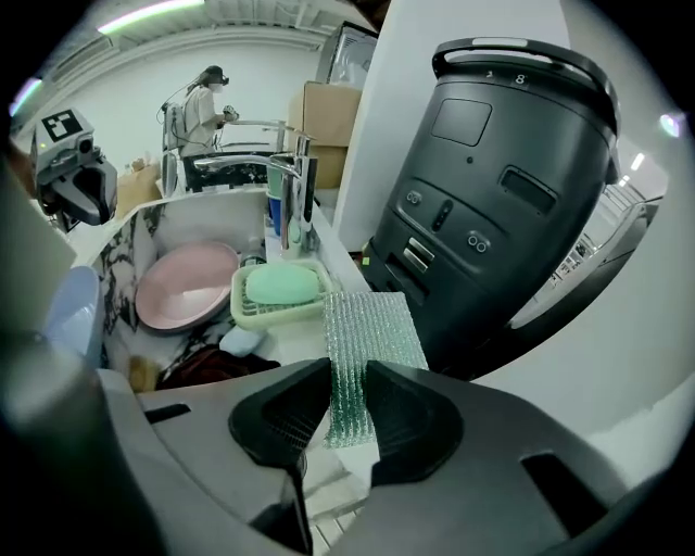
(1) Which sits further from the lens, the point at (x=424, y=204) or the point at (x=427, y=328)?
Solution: The point at (x=427, y=328) lies farther out.
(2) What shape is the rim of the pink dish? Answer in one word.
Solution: Round
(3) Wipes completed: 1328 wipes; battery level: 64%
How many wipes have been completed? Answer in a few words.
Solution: 1328 wipes
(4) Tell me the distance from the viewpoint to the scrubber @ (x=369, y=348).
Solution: Around 12.7 centimetres.
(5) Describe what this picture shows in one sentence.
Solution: A gripper holds a shiny, pale green textured pad near a sink area with a pink dish, a green soap-like object on a tray and a chrome faucet, with a large dark device nearby and a person wearing a headset in the background.
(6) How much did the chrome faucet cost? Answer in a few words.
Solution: Can't tell from the photo.
